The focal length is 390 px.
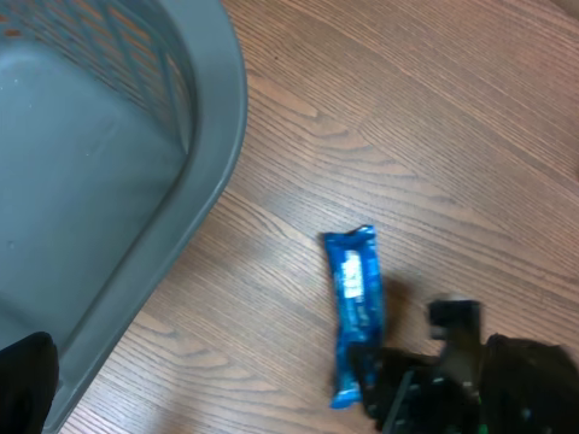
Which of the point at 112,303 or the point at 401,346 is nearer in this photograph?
the point at 112,303

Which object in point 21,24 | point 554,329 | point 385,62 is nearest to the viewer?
point 21,24

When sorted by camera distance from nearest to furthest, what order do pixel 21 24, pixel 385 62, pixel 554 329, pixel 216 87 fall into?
pixel 216 87
pixel 21 24
pixel 385 62
pixel 554 329

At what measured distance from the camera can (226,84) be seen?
14.3 centimetres

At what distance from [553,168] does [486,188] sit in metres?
0.09

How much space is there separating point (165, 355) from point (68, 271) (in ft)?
0.45

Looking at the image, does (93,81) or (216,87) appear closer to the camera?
(216,87)

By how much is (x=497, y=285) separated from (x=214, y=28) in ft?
1.46

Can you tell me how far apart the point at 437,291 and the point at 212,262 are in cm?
25.6

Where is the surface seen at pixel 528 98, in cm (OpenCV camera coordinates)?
(27.7, -13.8, 46.4)

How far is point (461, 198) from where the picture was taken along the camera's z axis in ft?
1.50

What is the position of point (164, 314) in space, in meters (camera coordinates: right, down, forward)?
(-0.136, 0.105, 0.418)

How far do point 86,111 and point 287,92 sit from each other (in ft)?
0.70

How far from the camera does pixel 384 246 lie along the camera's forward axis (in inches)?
17.53

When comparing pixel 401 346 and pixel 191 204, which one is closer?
pixel 191 204

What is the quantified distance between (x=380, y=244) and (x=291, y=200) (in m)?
0.11

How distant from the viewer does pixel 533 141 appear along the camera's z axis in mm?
466

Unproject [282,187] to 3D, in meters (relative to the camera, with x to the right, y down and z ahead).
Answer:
(-0.008, -0.032, 0.430)

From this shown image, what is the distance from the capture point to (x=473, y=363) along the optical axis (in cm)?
33.3

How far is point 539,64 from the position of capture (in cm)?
46.6

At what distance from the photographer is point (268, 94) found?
16.77 inches

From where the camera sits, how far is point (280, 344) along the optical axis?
17.06 inches

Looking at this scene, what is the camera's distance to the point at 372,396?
356mm
